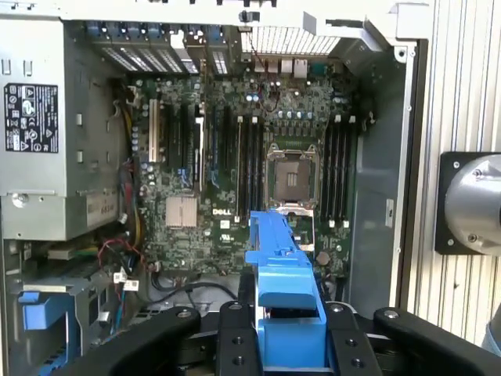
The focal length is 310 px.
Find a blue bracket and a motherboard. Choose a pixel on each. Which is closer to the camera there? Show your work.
Blue bracket: at (291, 342), depth: about 10.1 cm
Motherboard: at (227, 148), depth: about 44.5 cm
Compare the depths: 10.1 < 44.5
Closer: blue bracket
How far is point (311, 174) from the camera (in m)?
0.451
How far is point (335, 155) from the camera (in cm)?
44.9
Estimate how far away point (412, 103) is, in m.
0.300
